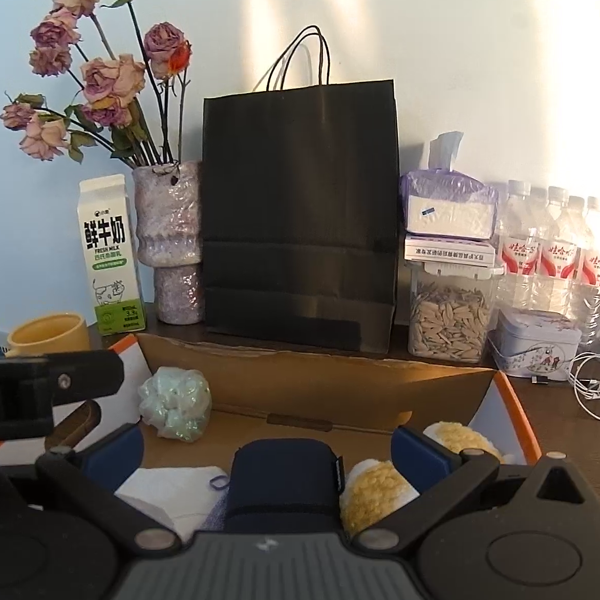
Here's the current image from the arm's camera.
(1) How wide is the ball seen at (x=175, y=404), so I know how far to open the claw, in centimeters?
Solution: Approximately 6.1 cm.
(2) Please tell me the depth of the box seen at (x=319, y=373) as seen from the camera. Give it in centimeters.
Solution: Estimated at 30.7 cm.
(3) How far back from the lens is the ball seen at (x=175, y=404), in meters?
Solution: 0.298 m or so.
